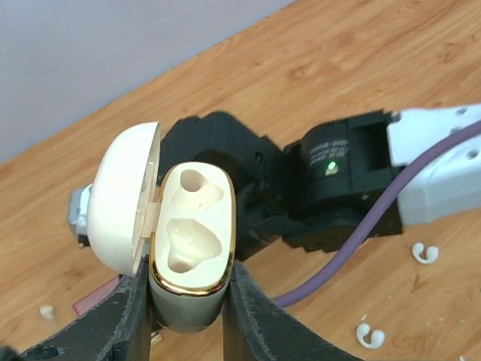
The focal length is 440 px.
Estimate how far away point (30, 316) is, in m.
0.516
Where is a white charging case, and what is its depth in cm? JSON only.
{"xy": [178, 216], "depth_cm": 12.2}
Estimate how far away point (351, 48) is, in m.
0.708
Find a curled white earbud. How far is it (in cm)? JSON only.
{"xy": [430, 259], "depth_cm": 49.0}
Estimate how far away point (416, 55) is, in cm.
68.3
